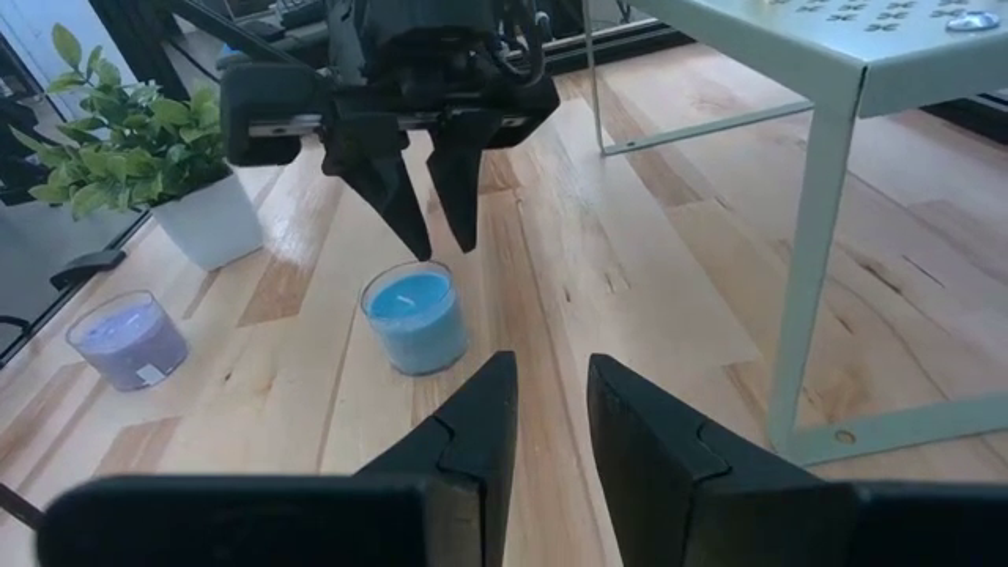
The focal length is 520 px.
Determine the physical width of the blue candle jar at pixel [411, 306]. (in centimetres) About 4 cm
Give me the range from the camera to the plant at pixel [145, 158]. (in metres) About 0.34 m
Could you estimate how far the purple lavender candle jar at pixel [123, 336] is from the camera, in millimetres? About 315 mm
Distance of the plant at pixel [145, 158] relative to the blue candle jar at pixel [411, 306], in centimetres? About 23 cm
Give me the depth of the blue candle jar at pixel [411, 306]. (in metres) About 0.28 m
